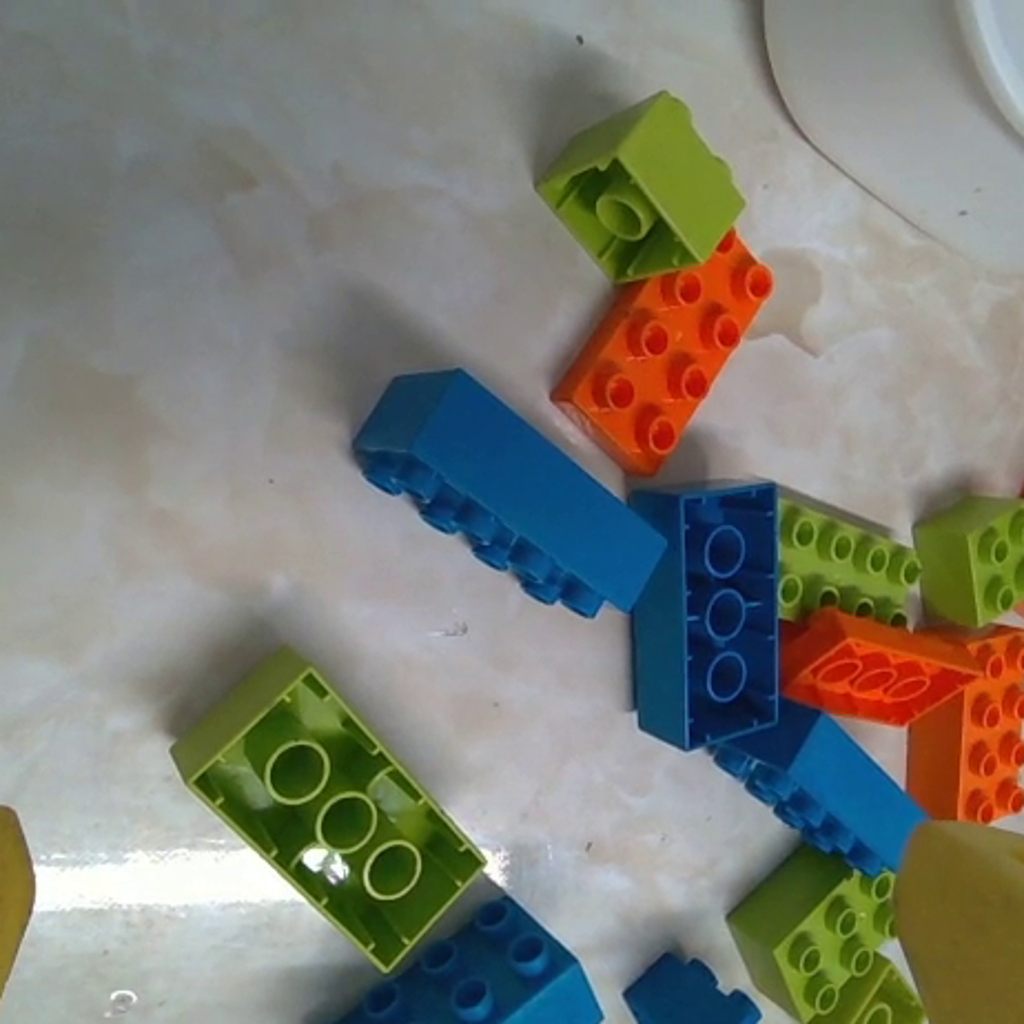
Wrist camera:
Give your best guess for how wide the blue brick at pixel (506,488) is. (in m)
Just about 0.027 metres.
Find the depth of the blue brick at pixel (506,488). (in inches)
6.8 inches, roughly.
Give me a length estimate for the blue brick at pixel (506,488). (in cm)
Approximately 6.9 centimetres.
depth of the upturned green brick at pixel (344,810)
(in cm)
Looks like 18.0 centimetres.
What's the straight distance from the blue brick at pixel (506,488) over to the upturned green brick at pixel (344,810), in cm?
7.4 centimetres or so.
